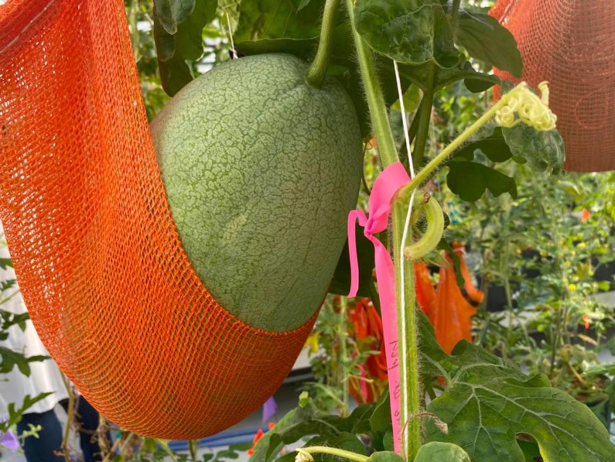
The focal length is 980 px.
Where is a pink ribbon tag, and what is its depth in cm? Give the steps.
Pixel: (384, 275)
Opposite edges: (378, 175), (396, 450)
Apparent size = √((396 - 378)² + (450 - 175)²) = 276 px
Real size ≈ 16.8 cm
Depth = focal length × real size / apparent size = 980 × 16.8 / 276 = 59.7 cm
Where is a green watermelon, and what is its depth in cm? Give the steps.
Pixel: (261, 185)
Opposite edges: (249, 58), (274, 331)
Apparent size = √((274 - 249)² + (331 - 58)²) = 274 px
Real size ≈ 19.1 cm
Depth = focal length × real size / apparent size = 980 × 19.1 / 274 = 68.3 cm
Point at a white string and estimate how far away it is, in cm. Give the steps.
Pixel: (403, 237)
Opposite edges: (395, 63), (403, 440)
Apparent size = √((403 - 395)² + (440 - 63)²) = 377 px
Real size ≈ 21.3 cm
Depth = focal length × real size / apparent size = 980 × 21.3 / 377 = 55.4 cm
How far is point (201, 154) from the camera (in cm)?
67.9
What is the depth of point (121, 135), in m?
0.709
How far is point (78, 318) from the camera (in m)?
0.742
